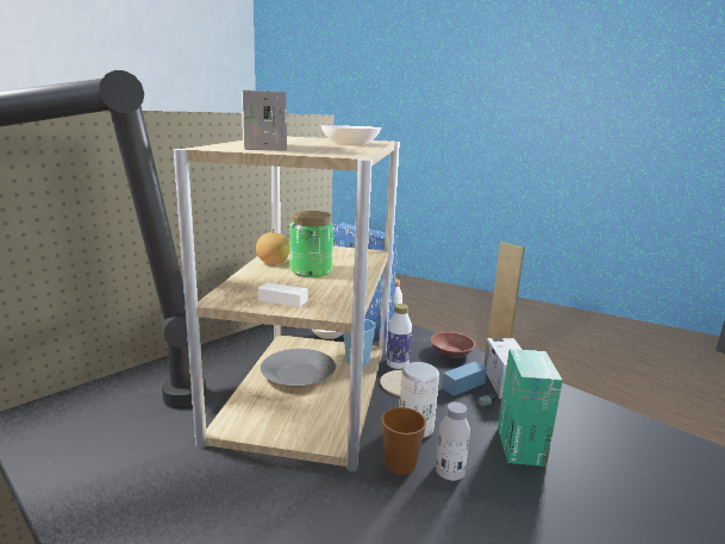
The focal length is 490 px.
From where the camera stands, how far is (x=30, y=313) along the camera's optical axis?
974mm

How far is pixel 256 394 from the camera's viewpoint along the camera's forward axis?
3.181ft

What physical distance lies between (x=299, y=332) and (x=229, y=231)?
0.32 m

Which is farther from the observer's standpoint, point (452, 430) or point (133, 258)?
point (133, 258)

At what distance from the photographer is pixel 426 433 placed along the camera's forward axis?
884 millimetres

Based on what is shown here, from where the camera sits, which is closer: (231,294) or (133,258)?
(231,294)

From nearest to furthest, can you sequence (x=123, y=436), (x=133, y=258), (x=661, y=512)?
(x=661, y=512)
(x=123, y=436)
(x=133, y=258)

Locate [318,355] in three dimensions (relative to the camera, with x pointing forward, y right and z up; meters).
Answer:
(1.099, -0.098, -0.185)

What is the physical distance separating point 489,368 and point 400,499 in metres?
0.43

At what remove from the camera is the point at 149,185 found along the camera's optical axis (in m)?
0.81

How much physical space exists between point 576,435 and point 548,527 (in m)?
0.25

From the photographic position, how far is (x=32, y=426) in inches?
34.31

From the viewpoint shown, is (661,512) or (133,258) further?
(133,258)

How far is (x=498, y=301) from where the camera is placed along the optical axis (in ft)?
9.47

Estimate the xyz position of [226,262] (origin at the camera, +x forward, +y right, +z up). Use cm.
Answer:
(127.9, -35.3, 2.5)

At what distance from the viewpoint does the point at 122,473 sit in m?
0.77

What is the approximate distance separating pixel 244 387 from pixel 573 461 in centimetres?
61.9

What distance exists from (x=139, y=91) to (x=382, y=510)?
730 millimetres

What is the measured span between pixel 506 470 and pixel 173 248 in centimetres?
68.2

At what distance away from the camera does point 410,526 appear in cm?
70.1

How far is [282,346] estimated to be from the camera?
116.4 centimetres

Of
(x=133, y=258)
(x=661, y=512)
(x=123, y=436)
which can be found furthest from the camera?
(x=133, y=258)

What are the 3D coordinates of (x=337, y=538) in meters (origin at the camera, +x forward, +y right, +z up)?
(0.676, -0.034, -0.363)
